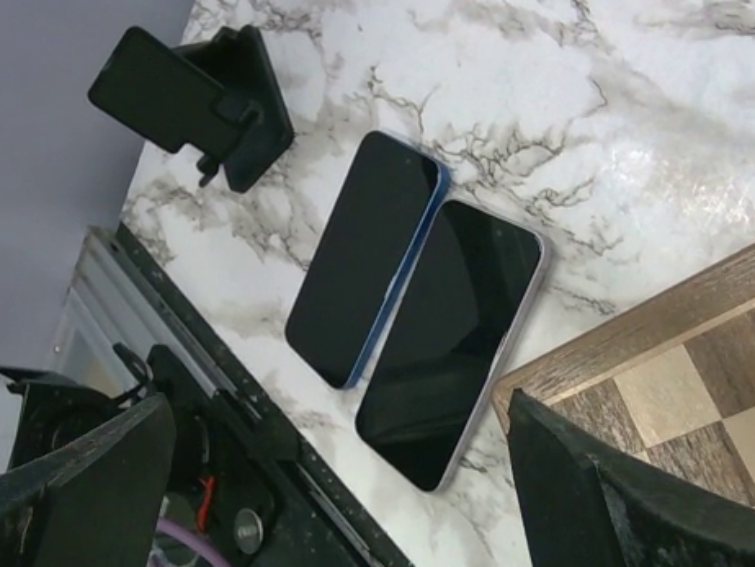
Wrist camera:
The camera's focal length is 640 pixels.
With the camera held level facing north, which way from centre lies the chessboard seen at <741, 381>, west or east?
=> east
Which way should the chessboard seen at <741, 381> be pushed to move it toward the middle of the photo, left or right?
=> left
